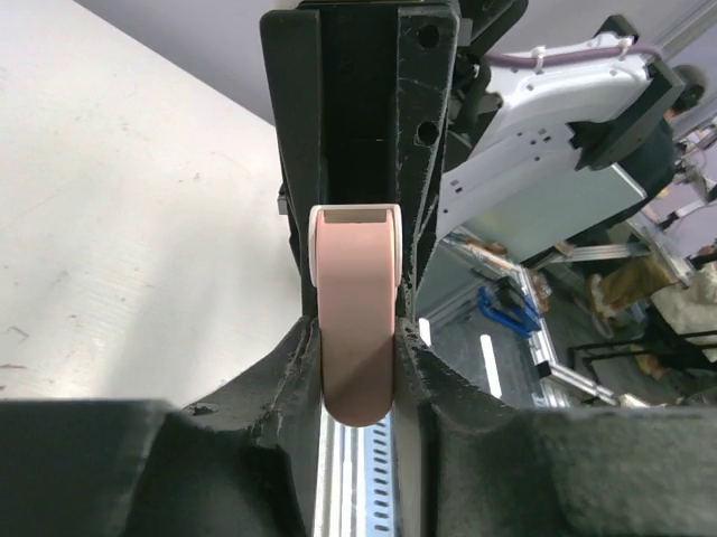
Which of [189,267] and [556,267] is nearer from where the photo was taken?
[189,267]

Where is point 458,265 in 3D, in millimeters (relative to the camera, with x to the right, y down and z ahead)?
(195, -14, 861)

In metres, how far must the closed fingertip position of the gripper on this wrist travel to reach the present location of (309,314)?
0.02

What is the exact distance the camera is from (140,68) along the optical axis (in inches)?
22.81

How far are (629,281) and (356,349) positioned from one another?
10.190ft

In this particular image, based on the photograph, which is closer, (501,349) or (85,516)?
(85,516)

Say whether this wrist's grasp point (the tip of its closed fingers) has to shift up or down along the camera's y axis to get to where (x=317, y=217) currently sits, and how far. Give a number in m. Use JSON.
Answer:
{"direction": "up", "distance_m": 0.034}

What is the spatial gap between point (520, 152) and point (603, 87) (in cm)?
10.1

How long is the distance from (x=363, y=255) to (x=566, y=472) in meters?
0.09

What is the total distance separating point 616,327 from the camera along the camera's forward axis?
10.750 feet

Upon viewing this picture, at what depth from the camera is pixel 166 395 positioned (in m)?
0.37

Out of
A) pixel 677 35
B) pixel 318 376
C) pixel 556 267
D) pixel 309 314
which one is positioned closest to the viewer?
pixel 318 376

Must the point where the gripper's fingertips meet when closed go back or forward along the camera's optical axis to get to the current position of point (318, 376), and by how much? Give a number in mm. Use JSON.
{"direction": "back", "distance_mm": 33}

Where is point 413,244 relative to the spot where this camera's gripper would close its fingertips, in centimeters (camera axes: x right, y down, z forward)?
(2.1, -2.9, 1.8)

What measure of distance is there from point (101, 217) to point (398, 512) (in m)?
0.42

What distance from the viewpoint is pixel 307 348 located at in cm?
11.1

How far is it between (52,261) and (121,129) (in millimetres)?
202

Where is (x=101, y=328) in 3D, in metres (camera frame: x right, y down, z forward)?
(-0.218, 0.047, 0.369)

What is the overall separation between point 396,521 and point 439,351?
0.27 meters

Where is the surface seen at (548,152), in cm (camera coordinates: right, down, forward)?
(19.4, -12.3, 44.7)

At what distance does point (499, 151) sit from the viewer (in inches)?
17.98

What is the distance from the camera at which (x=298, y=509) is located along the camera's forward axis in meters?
0.09

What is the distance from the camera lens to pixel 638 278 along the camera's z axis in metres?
2.66

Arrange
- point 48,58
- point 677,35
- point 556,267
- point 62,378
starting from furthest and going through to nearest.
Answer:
1. point 556,267
2. point 677,35
3. point 48,58
4. point 62,378

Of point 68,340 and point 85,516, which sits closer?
point 85,516

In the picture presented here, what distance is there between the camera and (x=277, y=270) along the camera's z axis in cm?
53.7

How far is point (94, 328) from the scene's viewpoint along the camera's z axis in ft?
1.20
